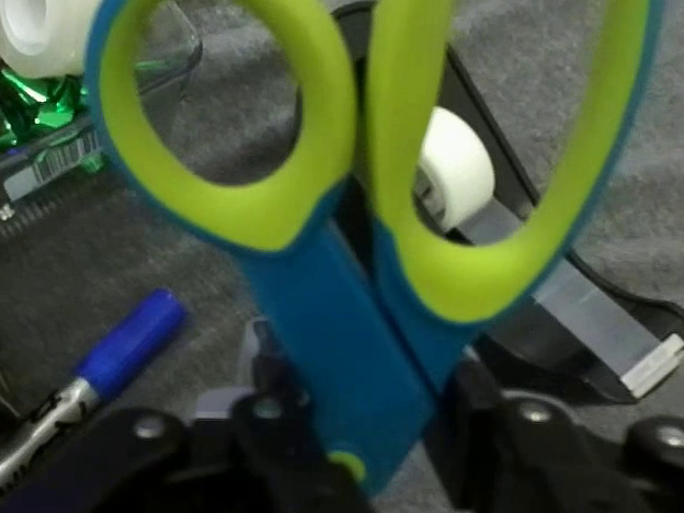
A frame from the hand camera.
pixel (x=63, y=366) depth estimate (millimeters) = 284
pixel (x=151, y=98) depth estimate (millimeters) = 258
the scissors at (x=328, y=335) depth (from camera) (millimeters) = 136
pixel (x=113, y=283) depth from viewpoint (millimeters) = 301
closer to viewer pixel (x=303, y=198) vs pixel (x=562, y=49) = pixel (x=303, y=198)
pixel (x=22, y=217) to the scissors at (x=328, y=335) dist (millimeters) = 202
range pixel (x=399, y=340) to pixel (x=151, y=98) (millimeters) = 153
